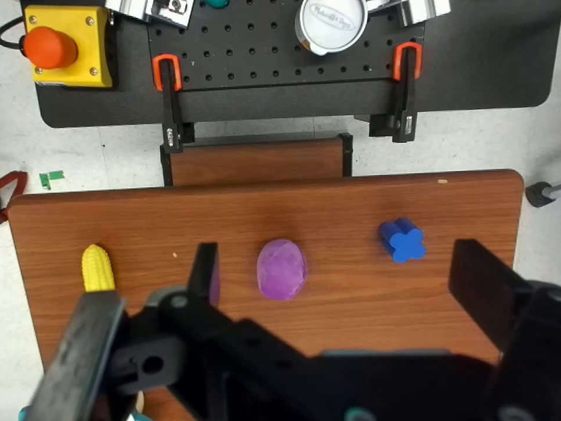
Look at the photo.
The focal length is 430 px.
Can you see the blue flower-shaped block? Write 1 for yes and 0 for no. 1
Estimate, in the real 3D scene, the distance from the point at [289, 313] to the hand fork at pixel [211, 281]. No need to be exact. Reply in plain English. There isn't a hand fork in this view.
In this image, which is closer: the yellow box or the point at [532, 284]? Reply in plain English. The closer one is the point at [532, 284].
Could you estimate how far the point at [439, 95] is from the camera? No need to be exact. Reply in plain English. Somewhere near 19 inches.
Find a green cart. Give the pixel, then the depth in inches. I don't see the green cart anywhere in the frame.
